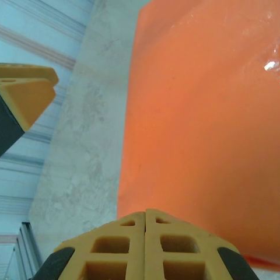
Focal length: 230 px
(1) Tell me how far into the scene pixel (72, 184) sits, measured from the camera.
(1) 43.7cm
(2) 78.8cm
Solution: 1
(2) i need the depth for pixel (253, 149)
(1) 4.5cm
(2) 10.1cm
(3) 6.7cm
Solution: 2
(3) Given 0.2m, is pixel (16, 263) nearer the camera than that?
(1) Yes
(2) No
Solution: 2
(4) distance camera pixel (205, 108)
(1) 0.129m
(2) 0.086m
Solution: 1
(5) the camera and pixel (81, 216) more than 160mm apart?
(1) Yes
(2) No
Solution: 1
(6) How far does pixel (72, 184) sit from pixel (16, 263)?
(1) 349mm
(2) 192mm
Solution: 1
